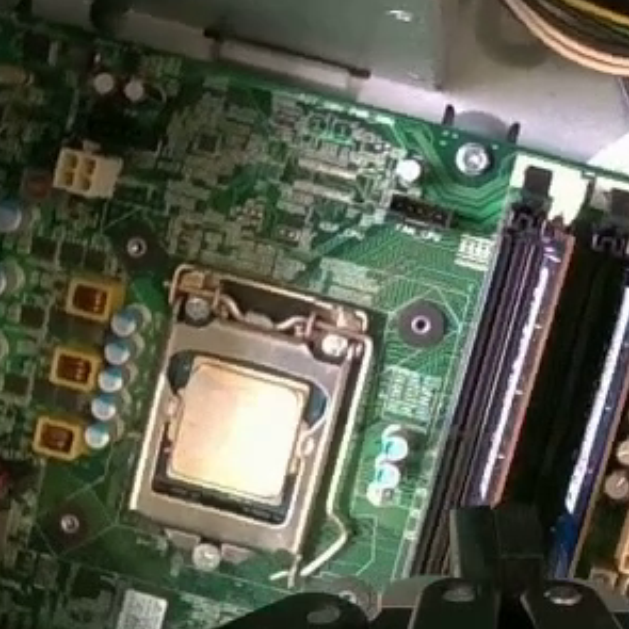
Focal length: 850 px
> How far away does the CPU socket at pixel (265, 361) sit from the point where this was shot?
Roughly 21.0 centimeters.
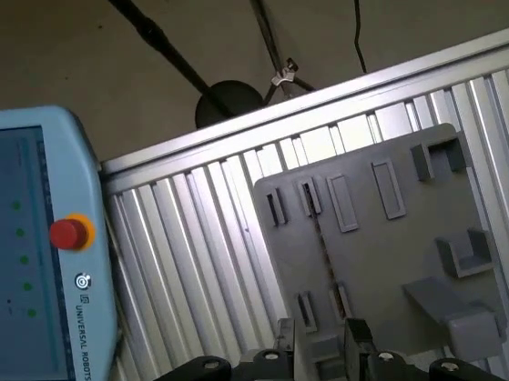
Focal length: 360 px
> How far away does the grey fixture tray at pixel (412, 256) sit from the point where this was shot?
Roughly 35.9 centimeters.
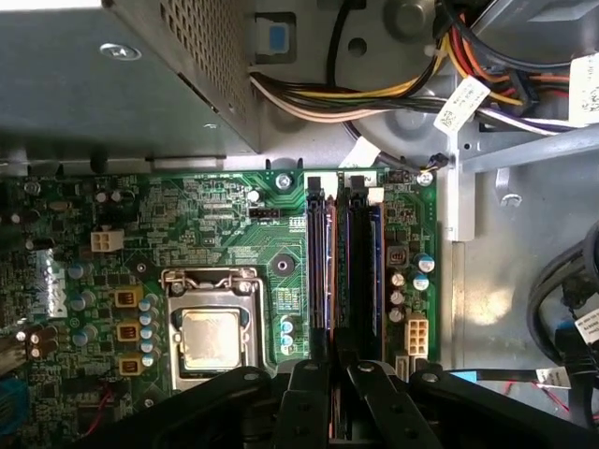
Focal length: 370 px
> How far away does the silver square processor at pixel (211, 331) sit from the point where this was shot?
Roughly 19.2 centimeters.
